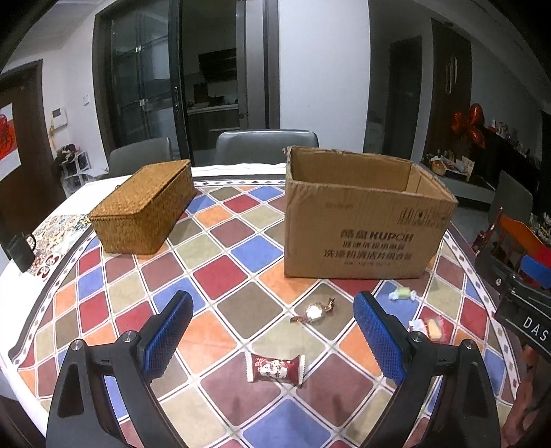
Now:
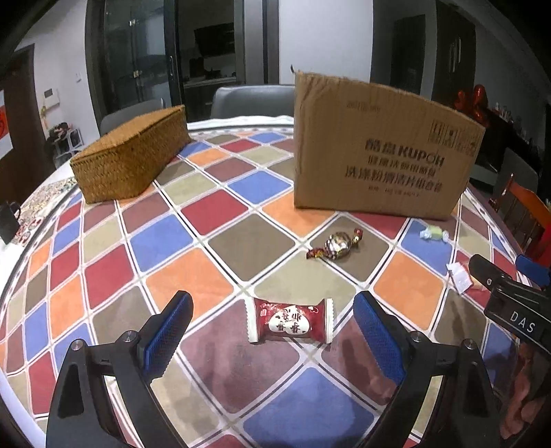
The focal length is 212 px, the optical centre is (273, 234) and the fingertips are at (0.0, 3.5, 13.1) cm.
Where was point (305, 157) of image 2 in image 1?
[292, 244]
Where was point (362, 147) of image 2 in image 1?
[338, 235]
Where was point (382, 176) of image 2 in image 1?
[355, 254]
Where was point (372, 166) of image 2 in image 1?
[346, 248]
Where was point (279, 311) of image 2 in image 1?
[267, 363]
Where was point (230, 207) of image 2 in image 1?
[233, 274]
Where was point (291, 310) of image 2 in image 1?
[275, 362]
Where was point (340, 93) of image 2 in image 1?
[319, 197]
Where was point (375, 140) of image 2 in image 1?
[349, 230]
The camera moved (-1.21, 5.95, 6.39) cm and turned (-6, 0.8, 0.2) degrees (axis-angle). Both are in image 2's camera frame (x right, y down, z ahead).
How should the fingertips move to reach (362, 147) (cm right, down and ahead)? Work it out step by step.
Match in image 1: (338, 235)
Lens distortion: too large to triangulate
Depth ≈ 17.9 cm
Right of the camera ≈ 8.6 cm
Down from the camera ≈ -8.4 cm
From the fingertips = (right, down, depth) − fingertips = (8.6, -8.4, 17.9) − (0.0, 3.5, 13.1) = (8.6, -11.9, 4.8) cm
Would the fingertips close on that exact spot? no
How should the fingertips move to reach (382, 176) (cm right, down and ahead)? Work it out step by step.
Match in image 1: (355, 254)
Lens distortion: too large to triangulate
Depth ≈ 19.8 cm
Right of the camera ≈ 11.6 cm
Down from the camera ≈ -6.1 cm
From the fingertips = (right, down, depth) − fingertips = (11.6, -6.1, 19.8) − (0.0, 3.5, 13.1) = (11.6, -9.6, 6.7) cm
Would the fingertips close on that exact spot? no
